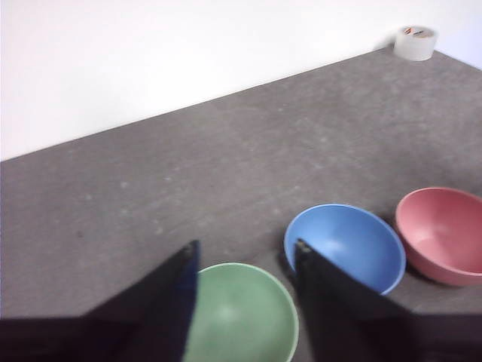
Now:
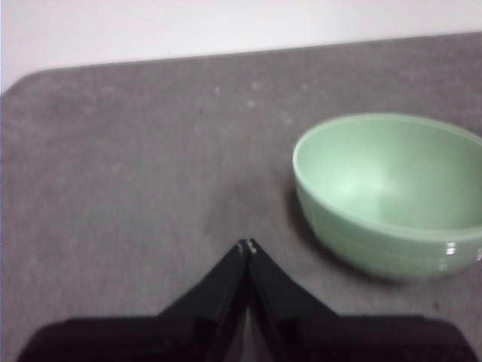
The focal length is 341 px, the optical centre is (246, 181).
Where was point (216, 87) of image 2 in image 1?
[87, 190]
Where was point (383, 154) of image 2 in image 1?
[224, 285]
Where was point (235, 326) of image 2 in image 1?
on the gripper
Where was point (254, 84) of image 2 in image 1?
[122, 178]
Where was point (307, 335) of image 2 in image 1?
on the gripper
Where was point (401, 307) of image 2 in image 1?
out of view
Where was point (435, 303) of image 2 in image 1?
out of view
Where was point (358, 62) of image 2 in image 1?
[210, 130]
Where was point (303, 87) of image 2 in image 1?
[167, 175]
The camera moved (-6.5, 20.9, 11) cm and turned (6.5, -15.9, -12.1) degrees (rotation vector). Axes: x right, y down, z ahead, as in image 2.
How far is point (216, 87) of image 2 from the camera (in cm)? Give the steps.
Same point in image 1: (87, 190)
Lens distortion: small
With the camera's turn undone = (87, 190) rotated by (-6.5, 15.9, 12.1) degrees = (188, 205)
Parallax in y = 205 − 87 = 118 px
Pixels from centre = 205 − 181 = 24 px
Depth = (focal length × move down − pixels from centre × move ahead) / parallax = (341 × 20.9 − 24 × 11) / 118 = (7126.9 − 264) / 118 = 6862.9 / 118 = 58.2 cm
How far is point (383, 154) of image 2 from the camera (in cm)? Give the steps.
Same point in image 1: (224, 285)
Lens distortion: small
With the camera's turn undone = (224, 285) rotated by (-6.5, 15.9, 12.1) degrees = (293, 333)
Parallax in y = 333 − 154 = 179 px
Pixels from centre = 333 − 181 = 152 px
Depth = (focal length × move down − pixels from centre × move ahead) / parallax = (341 × 20.9 − 152 × 11) / 179 = (7126.9 − 1672) / 179 = 5454.9 / 179 = 30.5 cm
